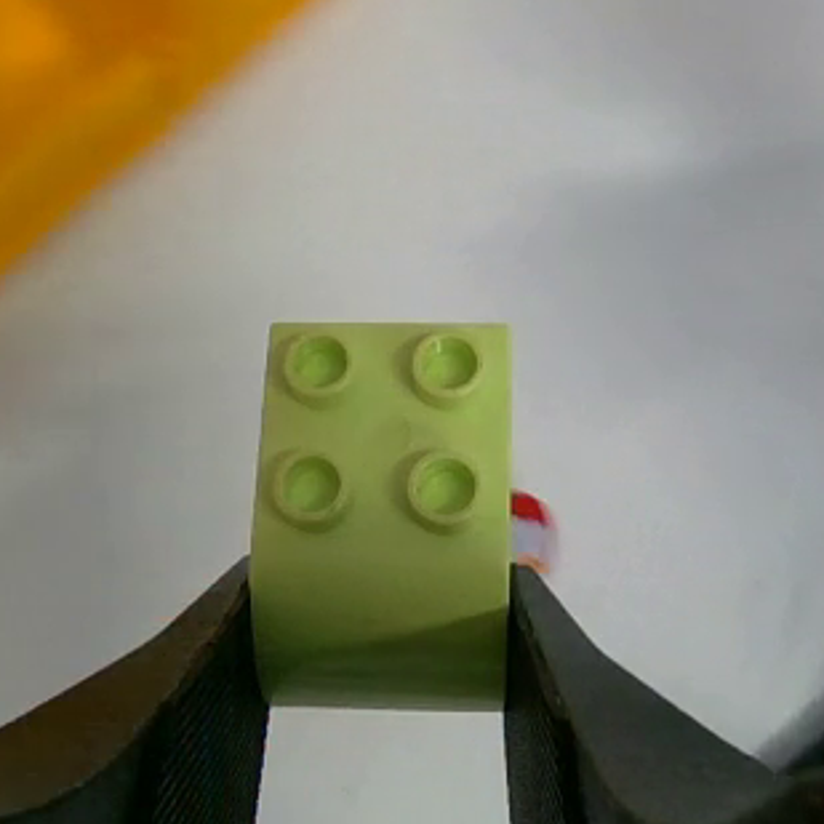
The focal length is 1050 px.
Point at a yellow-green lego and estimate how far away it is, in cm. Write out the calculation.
Position in the image: (382, 486)
Endpoints: (381, 324), (381, 705)
Size in the image = 705 - 324 = 381 px
Physical size: about 4.8 cm
Depth = focal length * physical size / size in the image = 1050 * 4.8 / 381 = 13.2 cm
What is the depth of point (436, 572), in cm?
12.6
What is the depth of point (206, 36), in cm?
24.6
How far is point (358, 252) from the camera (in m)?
0.347
